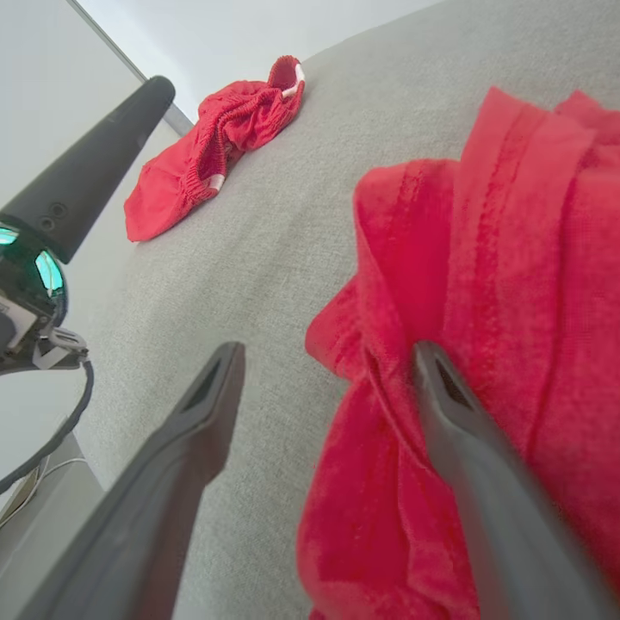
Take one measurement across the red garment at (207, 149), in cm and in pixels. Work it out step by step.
Physical span ≈ 23.6 cm
Opposite edges: (126, 229), (297, 61)
Apparent span = √((297 − 126)² + (229 − 61)²) = 240 px
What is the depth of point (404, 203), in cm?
11.3
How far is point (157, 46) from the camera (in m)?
0.92
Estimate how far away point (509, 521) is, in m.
0.06
